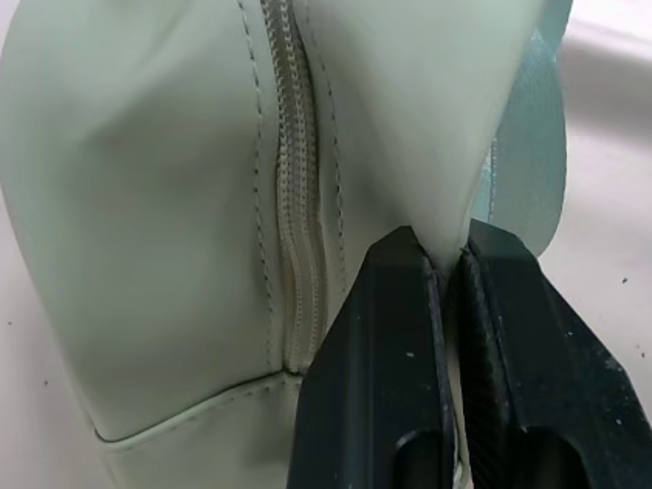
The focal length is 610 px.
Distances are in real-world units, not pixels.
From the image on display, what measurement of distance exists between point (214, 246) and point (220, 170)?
0.015m

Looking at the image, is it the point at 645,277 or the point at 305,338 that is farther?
the point at 645,277

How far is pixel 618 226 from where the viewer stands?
264mm

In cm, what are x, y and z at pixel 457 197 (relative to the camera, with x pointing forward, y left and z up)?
(8.1, -1.8, 0.6)

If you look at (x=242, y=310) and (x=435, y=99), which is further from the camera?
(x=242, y=310)

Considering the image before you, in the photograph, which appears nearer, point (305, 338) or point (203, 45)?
point (203, 45)

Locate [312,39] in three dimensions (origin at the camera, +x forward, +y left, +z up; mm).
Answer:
(92, 2, 31)

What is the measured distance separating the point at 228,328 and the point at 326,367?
0.053 metres

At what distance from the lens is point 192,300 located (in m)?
0.114

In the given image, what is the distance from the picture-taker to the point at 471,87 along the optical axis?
8.1 centimetres

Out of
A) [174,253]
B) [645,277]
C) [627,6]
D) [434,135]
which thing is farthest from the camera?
[627,6]

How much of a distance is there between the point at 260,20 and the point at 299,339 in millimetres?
58

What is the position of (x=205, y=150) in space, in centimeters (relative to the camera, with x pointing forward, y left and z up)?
(10.1, 2.0, 1.5)

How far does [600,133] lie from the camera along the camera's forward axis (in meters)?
0.305

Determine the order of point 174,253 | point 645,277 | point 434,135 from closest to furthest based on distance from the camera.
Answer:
1. point 434,135
2. point 174,253
3. point 645,277

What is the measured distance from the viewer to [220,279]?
113 mm

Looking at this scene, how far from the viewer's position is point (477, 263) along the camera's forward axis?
0.074 metres

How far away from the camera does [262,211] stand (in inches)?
4.23

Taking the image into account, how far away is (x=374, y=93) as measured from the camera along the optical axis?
3.45 inches

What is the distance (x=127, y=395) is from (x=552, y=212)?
97 millimetres

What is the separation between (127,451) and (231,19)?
0.087m

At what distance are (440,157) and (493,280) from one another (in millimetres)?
20

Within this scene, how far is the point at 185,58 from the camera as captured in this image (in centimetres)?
9.5
